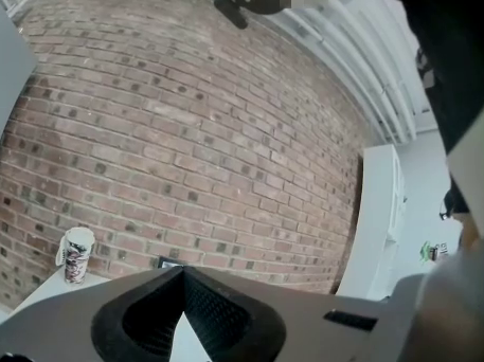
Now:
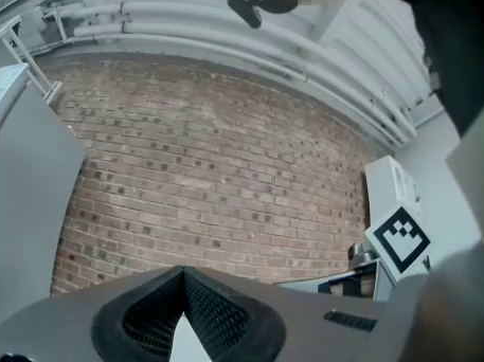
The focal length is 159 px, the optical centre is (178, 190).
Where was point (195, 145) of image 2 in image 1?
[181, 67]
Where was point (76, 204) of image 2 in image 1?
[17, 132]
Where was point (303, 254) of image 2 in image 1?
[292, 226]
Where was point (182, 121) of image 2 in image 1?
[169, 38]
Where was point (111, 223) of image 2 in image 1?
[55, 157]
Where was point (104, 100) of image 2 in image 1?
[76, 11]
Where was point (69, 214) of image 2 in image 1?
[7, 144]
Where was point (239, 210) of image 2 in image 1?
[227, 157]
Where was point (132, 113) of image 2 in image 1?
[107, 25]
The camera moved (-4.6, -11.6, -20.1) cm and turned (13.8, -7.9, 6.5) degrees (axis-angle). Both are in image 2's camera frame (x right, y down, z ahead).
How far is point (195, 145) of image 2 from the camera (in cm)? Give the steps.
Match in image 1: (181, 67)
Lens distortion: too large to triangulate
Estimated depth ≈ 89.4 cm
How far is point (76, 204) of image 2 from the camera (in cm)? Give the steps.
Match in image 1: (17, 132)
Lens distortion: too large to triangulate
Estimated depth ≈ 78.0 cm
